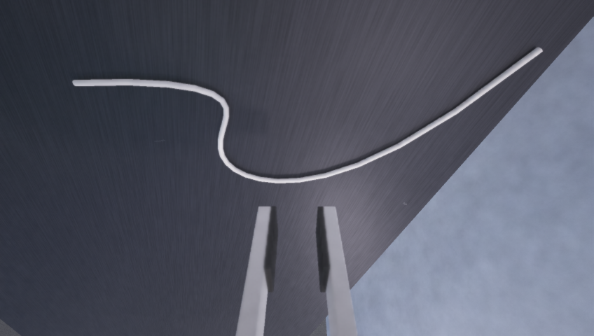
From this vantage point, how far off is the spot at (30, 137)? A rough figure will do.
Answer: 19 centimetres.
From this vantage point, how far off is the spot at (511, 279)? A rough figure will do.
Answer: 46 centimetres.
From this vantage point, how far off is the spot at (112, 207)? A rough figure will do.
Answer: 24 centimetres.
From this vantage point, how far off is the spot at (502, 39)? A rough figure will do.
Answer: 15 centimetres.
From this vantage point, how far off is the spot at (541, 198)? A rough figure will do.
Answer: 44 centimetres.
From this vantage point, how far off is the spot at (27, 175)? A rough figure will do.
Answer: 22 centimetres.
